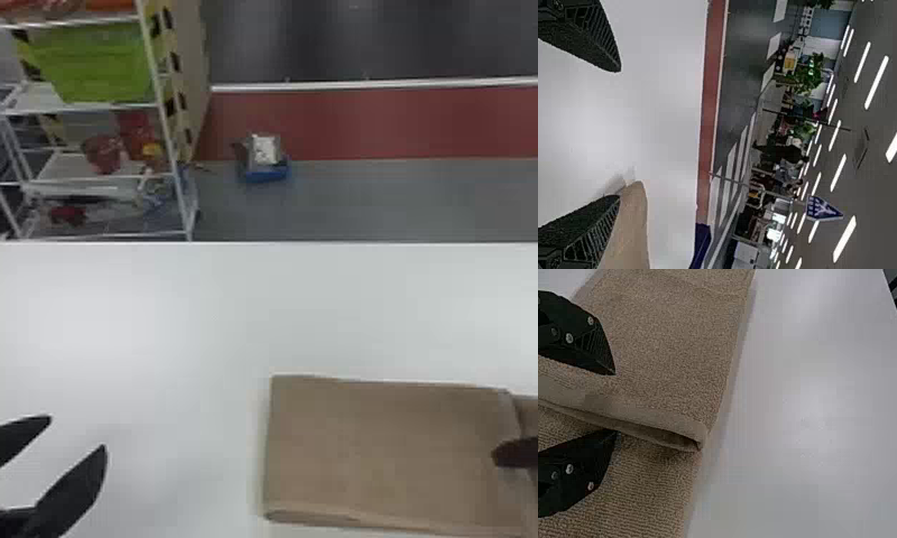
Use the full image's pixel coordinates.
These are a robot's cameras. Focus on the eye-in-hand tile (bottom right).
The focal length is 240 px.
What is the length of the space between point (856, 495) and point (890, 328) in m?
0.332

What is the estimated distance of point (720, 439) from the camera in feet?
0.724

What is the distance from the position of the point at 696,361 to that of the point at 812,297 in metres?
0.260

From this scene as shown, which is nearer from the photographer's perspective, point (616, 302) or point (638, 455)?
point (638, 455)

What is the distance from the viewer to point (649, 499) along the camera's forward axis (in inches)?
7.27

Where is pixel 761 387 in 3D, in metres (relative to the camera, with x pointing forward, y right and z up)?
(0.269, 0.047, 0.018)

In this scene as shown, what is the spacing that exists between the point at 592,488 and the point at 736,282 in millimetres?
307

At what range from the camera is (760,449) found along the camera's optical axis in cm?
22.9

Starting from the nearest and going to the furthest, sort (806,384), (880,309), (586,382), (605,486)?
1. (605,486)
2. (586,382)
3. (806,384)
4. (880,309)

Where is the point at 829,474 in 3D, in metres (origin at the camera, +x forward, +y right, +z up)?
(0.241, 0.107, -0.069)

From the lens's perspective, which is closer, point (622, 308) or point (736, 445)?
point (736, 445)

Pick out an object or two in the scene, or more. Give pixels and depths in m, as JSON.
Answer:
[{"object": "towel", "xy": [673, 341], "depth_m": 0.263}]

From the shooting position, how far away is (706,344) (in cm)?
27.2

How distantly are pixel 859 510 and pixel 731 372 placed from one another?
0.179m

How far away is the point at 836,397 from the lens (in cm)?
30.0

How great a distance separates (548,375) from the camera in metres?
0.200

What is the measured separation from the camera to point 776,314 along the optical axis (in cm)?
34.6

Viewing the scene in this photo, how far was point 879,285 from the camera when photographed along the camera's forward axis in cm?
51.0
